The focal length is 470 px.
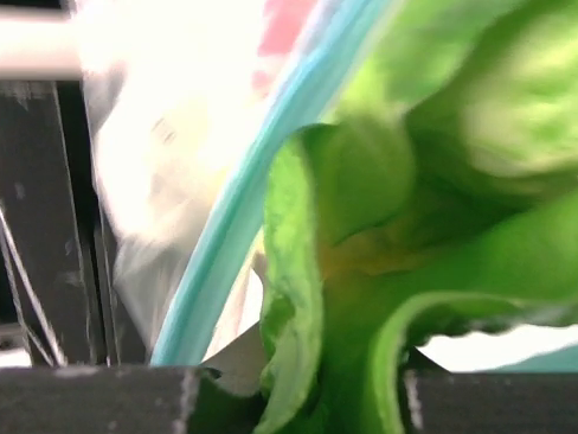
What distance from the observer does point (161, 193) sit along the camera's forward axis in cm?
14.3

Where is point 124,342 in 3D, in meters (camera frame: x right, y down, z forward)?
(-0.053, 0.041, 0.156)

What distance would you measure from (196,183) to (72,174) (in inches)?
1.48

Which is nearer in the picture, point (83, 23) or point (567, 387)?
point (567, 387)

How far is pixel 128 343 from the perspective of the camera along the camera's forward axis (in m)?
0.157

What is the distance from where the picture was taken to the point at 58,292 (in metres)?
0.148

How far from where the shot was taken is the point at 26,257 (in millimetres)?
145

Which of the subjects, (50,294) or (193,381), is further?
(50,294)

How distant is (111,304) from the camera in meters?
0.154

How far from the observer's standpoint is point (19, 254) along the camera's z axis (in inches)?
5.68

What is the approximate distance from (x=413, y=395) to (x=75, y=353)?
0.143 metres

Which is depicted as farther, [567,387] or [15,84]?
[15,84]

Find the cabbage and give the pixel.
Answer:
(475,185)

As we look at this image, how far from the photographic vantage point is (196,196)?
145mm

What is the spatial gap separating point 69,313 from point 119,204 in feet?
0.127

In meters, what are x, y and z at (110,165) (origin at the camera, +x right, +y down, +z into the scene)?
(-0.052, -0.015, 0.142)

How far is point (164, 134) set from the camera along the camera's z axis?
14.2 centimetres

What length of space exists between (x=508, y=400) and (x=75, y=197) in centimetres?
14.3
